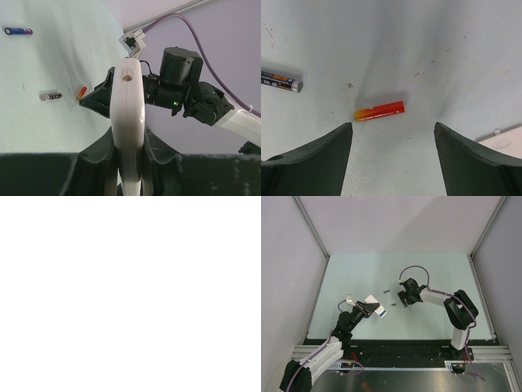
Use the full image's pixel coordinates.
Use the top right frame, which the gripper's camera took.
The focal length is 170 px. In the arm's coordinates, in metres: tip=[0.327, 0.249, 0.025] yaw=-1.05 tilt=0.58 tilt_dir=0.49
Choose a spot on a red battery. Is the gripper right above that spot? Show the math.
Red battery: at (379, 112)
Where the gripper would land: (392, 122)
Gap right in the picture ≈ -0.011 m
Gap up in the picture ≈ 0.013 m
Picture right, in the arm's axes = (cos(yaw), sin(yaw)) = (cos(-1.05), sin(-1.05)) = (0.498, -0.867)
Picture up, in the arm's axes = (-sin(yaw), cos(yaw)) = (0.867, 0.498)
Move = gap right × picture right + gap up × picture up = -0.011 × (0.498, -0.867) + 0.013 × (0.867, 0.498) = (0.006, 0.016) m
New position = tip + move = (0.327, 0.249) + (0.006, 0.016) = (0.333, 0.265) m
Distance to move = √(0.006² + 0.016²) = 0.017 m
Lined up (within 0.02 m)? 0.017 < 0.02, so yes
